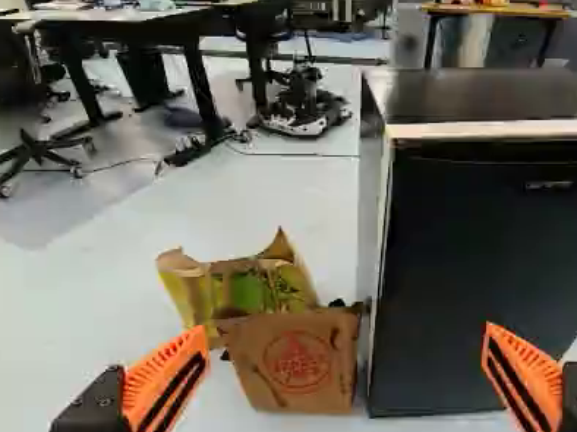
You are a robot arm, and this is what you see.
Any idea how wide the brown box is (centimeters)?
About 32.5 cm.

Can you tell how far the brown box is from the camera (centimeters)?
The depth is 90.5 cm.

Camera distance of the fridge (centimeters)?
Roughly 62.5 cm.

